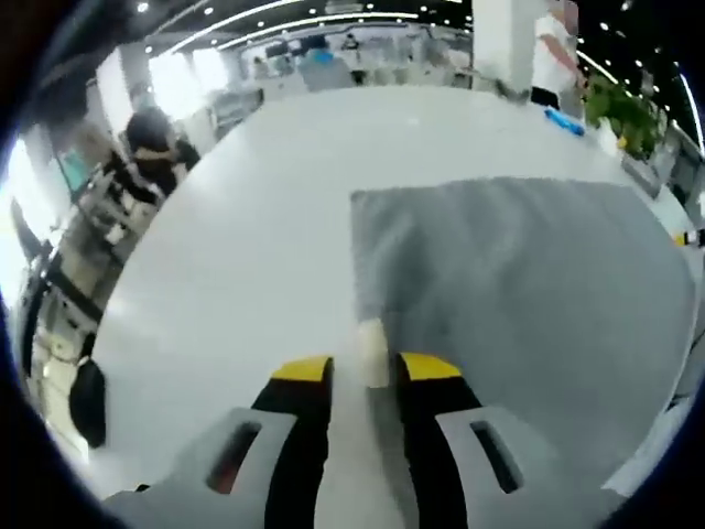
Q: Say the depth of point [274, 441]. (in cm) A rough figure will do. Number only.
A: 5
Q: How much distance separates the camera from point [267, 429], in cm? A rough figure will do. Number only.
A: 5
Q: What depth would a depth sensor at the camera report for point [266, 431], in cm? A rough figure will do. Number only.
A: 5
